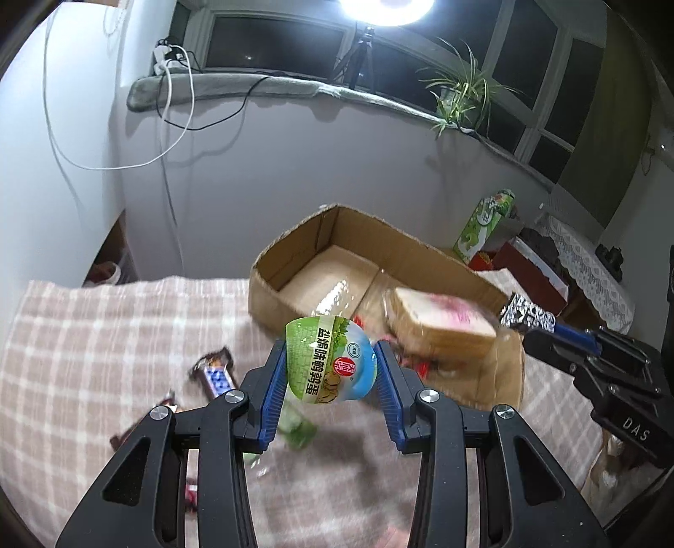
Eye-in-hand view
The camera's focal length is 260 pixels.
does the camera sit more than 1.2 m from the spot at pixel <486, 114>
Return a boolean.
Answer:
False
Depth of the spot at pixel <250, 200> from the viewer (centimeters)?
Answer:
59.5 cm.
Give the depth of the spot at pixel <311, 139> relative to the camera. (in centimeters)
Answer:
52.6 cm.
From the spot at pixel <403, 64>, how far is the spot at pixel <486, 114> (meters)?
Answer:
0.290 m.
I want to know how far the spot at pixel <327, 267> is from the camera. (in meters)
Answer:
0.302 m.
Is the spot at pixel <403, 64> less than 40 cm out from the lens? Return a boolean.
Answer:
False
